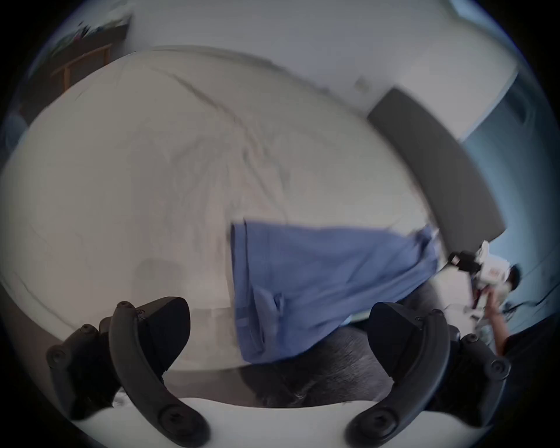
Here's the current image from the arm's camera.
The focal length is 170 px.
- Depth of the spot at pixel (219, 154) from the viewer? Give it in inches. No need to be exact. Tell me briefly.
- The range from the camera to the spot at pixel (219, 154) is 8 in.
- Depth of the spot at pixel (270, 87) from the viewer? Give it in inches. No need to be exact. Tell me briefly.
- The range from the camera to the spot at pixel (270, 87) is 18 in.
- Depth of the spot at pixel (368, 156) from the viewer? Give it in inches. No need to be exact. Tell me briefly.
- The range from the camera to the spot at pixel (368, 156) is 21 in.
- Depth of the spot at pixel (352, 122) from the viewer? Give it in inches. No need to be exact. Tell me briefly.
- The range from the camera to the spot at pixel (352, 122) is 28 in.
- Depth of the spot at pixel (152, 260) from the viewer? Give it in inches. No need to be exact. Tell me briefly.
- The range from the camera to the spot at pixel (152, 260) is 5 in.
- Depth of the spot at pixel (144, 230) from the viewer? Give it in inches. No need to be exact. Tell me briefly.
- The range from the camera to the spot at pixel (144, 230) is 5 in.
